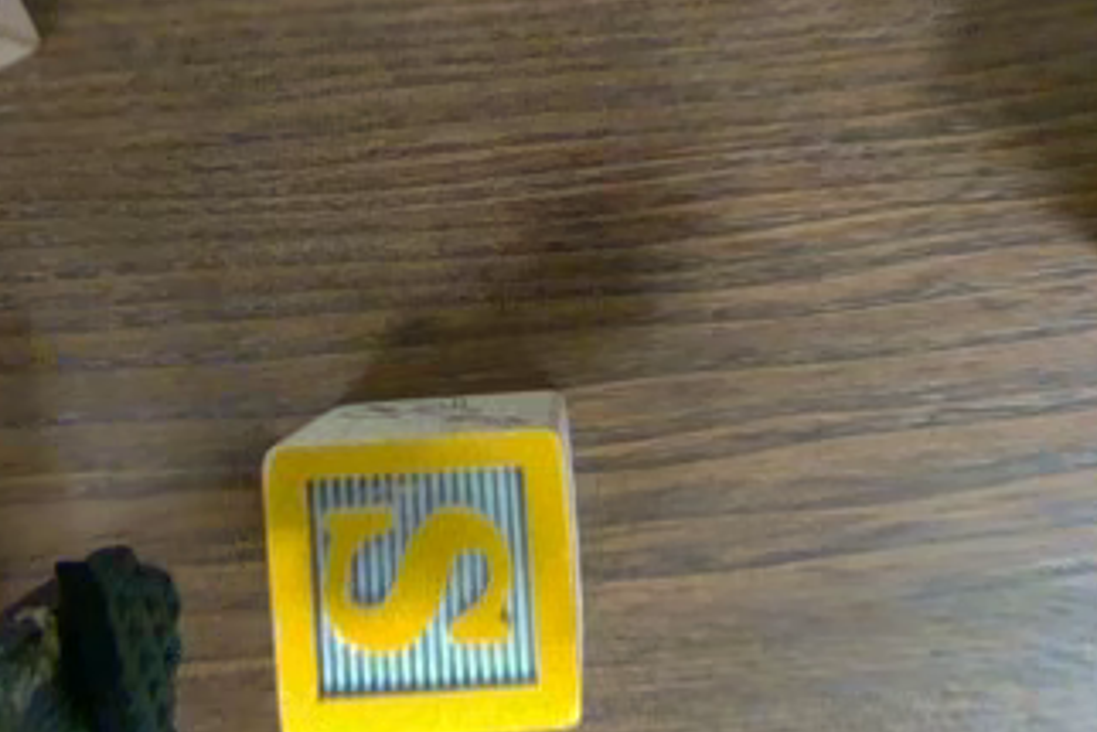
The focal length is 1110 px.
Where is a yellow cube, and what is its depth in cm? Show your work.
Pixel: (417, 488)
Endpoints: (272, 581), (574, 558)
Size in pixels = √((574 − 272)² + (581 − 558)²) = 303 px
True size ≈ 3.1 cm
Distance = focal length × true size ÷ size in pixels = 1110 × 3.1 ÷ 303 = 11.4 cm
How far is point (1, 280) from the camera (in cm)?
14.5
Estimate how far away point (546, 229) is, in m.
0.15
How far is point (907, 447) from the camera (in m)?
0.15
